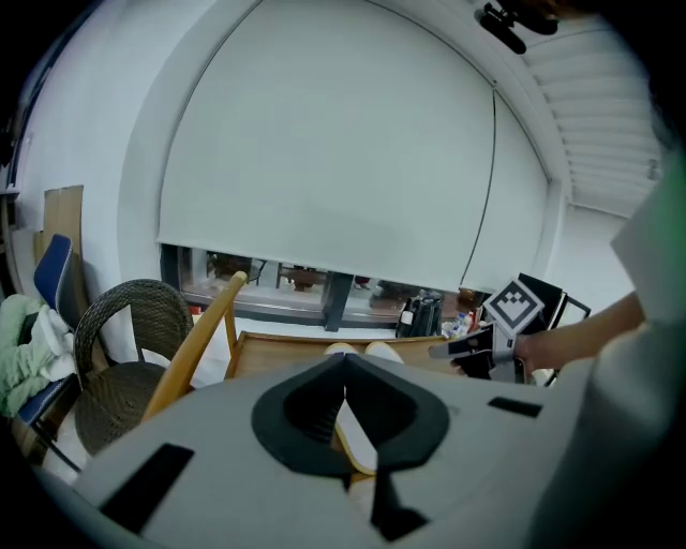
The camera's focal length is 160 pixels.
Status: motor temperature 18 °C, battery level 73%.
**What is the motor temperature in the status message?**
The motor temperature is 18 °C.

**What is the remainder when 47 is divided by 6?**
The remainder is 5.

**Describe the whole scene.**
This is a wide fisheye view of a room with white walls and a large pale blind pulled most of the way down over a window. Chairs stand on the left, one with pale fabric piled on it, and a wooden surface with assorted items sits below the window. A hand reaches in from the right near a black-and-white square marker, and the gripper is in the foreground.

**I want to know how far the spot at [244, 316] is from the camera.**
791 mm

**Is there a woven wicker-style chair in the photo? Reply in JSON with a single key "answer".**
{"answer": "yes"}

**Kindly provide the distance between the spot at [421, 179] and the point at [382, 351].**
794 mm

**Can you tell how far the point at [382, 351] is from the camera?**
377 mm

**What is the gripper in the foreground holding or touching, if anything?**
The gripper's dark fingers seem to be at a white, flat object with a tan edge, but it isn't clear whether they are gripping it.

